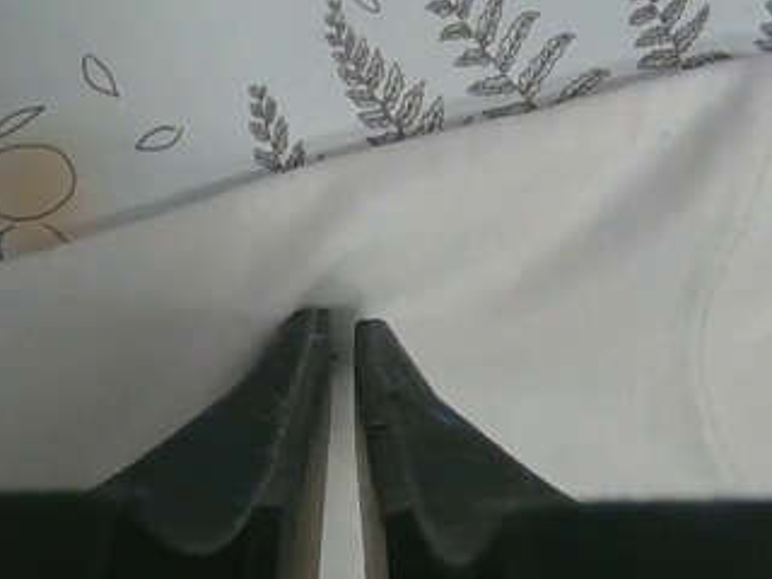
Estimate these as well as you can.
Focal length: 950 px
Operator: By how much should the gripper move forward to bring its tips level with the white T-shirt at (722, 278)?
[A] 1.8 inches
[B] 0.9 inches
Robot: B
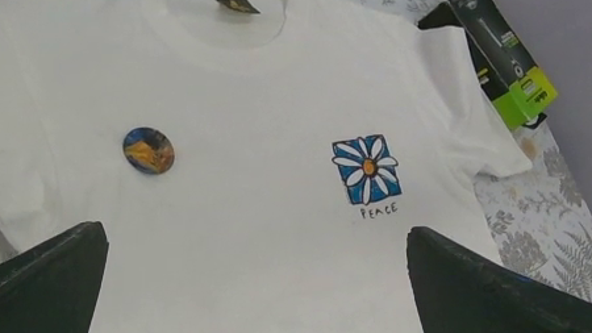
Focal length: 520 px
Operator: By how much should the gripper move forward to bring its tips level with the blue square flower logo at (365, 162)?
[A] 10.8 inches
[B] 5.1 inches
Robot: A
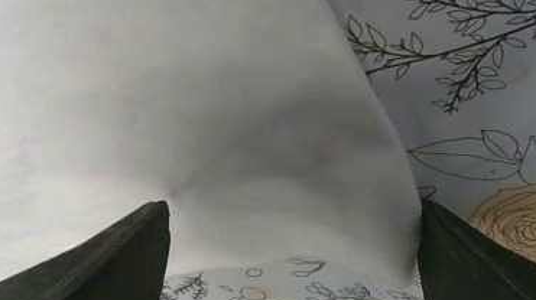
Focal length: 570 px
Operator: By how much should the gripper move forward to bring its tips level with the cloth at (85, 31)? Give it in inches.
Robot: 0.6 inches
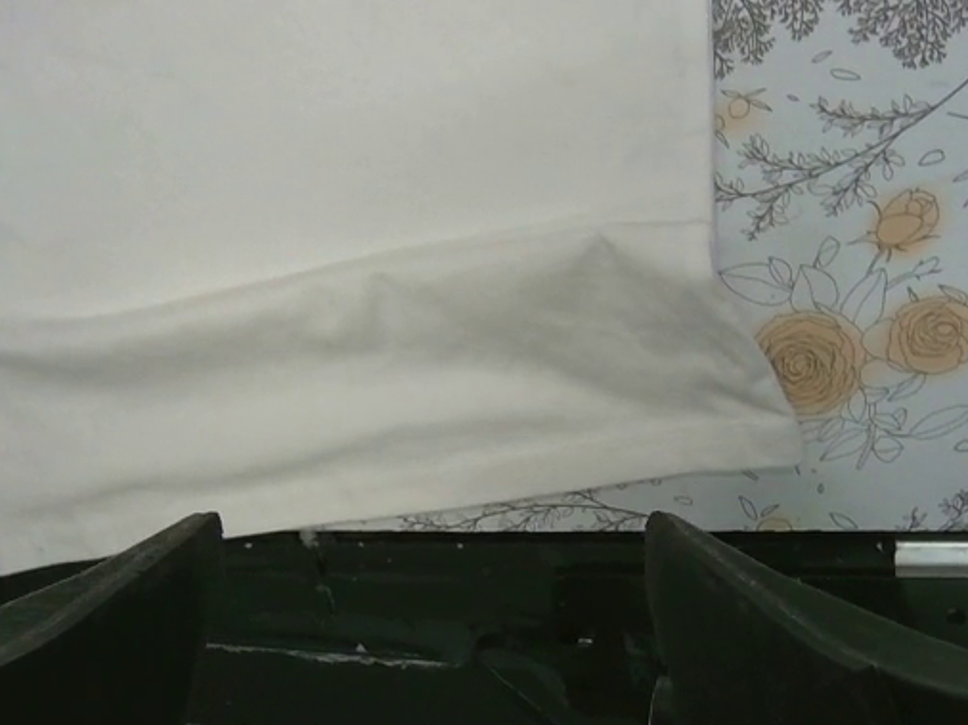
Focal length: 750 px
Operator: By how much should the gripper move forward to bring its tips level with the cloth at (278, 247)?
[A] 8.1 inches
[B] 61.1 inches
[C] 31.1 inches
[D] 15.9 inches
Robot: A
